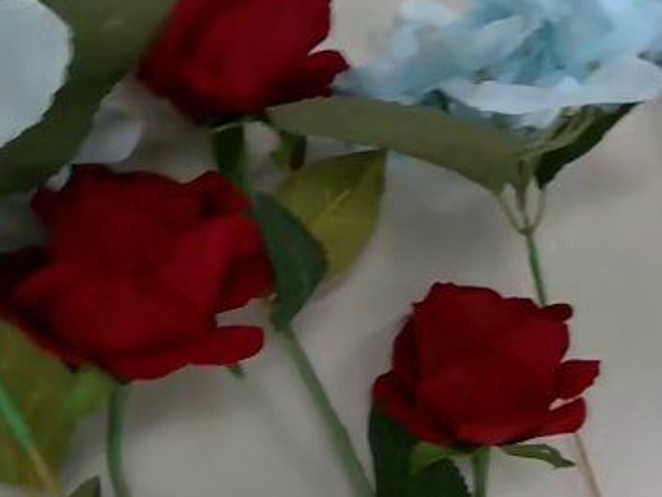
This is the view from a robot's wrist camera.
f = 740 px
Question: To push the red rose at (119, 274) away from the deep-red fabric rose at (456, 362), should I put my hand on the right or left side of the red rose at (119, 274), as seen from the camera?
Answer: Right.

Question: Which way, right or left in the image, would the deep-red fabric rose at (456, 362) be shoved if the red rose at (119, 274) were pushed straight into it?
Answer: Right.

